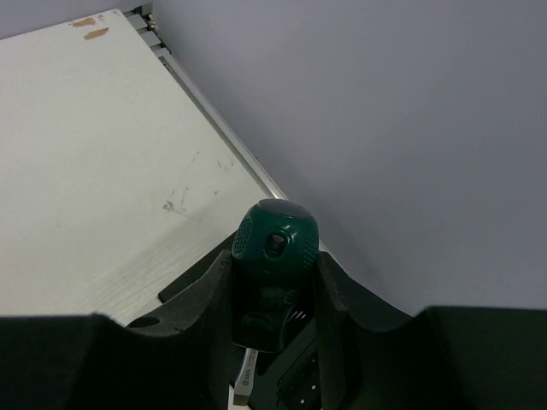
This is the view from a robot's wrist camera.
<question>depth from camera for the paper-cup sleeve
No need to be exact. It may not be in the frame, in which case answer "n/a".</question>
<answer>n/a</answer>
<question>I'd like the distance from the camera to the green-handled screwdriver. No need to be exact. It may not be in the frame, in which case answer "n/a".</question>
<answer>approx. 13 centimeters</answer>
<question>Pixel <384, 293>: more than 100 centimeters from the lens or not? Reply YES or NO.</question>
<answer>NO</answer>
